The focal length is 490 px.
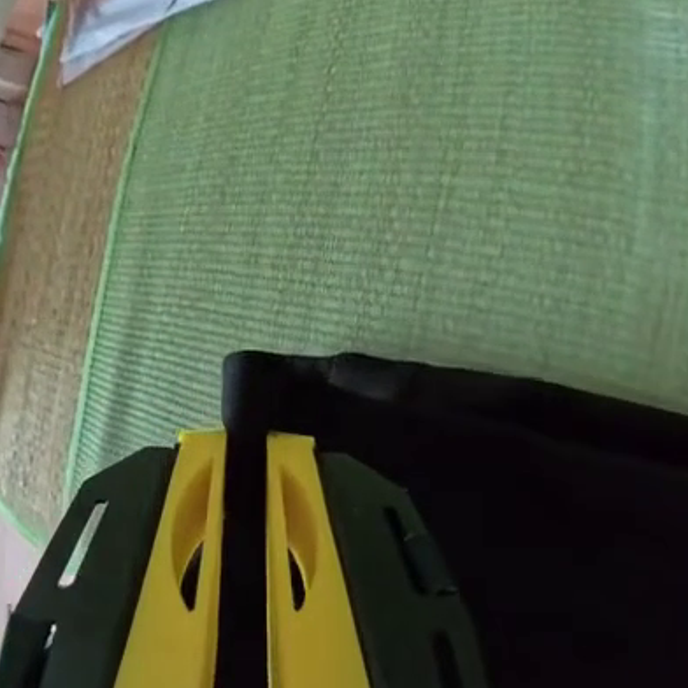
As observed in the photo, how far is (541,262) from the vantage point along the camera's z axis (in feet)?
0.742

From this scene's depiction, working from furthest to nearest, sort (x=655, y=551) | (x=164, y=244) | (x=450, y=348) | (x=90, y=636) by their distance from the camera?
(x=164, y=244), (x=450, y=348), (x=655, y=551), (x=90, y=636)

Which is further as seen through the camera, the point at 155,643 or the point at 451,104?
the point at 451,104

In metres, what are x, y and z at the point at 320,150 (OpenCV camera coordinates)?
(-0.011, -0.117, 0.291)

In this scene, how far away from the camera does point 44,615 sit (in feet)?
0.192

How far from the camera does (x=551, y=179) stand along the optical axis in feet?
0.744

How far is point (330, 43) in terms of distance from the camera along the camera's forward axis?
0.297 m

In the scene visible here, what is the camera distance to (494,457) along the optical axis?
206 mm

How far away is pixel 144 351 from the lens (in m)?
0.338

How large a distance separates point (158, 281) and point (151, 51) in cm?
23.0

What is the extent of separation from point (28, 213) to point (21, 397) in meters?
0.205

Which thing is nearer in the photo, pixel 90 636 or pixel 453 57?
pixel 90 636

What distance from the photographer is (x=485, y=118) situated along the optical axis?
0.805ft

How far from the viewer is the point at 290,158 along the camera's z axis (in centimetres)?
30.1

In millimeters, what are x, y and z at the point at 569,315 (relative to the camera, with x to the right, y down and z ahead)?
(102, -16, 217)

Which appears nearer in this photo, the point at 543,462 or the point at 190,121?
the point at 543,462

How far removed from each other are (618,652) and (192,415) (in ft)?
0.906

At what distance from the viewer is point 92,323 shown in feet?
1.231

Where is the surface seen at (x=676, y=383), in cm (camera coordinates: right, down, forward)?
(14.4, 0.9, 19.1)

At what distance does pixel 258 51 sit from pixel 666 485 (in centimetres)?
35.4

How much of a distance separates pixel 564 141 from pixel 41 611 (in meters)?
0.268

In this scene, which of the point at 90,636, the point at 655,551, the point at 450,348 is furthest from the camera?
the point at 450,348

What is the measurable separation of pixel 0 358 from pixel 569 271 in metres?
0.532
